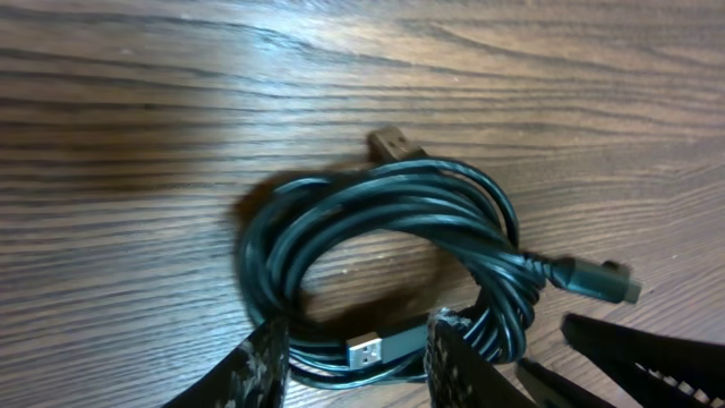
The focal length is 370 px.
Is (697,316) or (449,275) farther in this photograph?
(697,316)

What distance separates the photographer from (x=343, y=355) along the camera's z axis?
139mm

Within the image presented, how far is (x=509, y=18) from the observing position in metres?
0.154

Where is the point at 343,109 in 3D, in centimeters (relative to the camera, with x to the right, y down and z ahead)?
(-0.7, -3.5, 13.5)

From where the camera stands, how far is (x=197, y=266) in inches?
5.08

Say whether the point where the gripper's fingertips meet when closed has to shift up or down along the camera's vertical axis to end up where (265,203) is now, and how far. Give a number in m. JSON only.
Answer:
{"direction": "up", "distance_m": 0.034}

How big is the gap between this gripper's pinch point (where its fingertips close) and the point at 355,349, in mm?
46

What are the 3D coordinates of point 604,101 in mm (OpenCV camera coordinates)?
(128, -55, 193)

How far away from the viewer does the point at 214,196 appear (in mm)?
125

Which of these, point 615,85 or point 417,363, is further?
point 615,85

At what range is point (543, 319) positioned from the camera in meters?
0.226

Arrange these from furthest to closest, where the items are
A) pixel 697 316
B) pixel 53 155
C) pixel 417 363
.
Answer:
pixel 697 316 > pixel 417 363 > pixel 53 155

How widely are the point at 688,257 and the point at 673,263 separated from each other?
1.9cm

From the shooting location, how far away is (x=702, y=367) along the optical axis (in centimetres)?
12.7

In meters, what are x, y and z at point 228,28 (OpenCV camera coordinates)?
(-0.042, -0.054, 0.113)

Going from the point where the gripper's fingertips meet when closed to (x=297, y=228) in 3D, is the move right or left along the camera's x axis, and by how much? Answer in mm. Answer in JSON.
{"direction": "left", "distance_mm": 22}

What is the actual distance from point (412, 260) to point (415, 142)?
0.176 ft

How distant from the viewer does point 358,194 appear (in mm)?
129

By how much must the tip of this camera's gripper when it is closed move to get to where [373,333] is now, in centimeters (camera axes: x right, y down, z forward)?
(0.5, 1.6, 4.7)

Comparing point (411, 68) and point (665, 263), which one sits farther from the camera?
point (665, 263)

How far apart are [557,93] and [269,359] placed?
17.6cm

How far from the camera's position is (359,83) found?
0.135m

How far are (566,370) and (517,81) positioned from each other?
0.207m

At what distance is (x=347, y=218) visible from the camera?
0.425 feet

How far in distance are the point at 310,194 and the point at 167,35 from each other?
65 millimetres

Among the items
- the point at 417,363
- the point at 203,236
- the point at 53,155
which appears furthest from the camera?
the point at 417,363

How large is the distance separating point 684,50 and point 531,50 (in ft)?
0.392
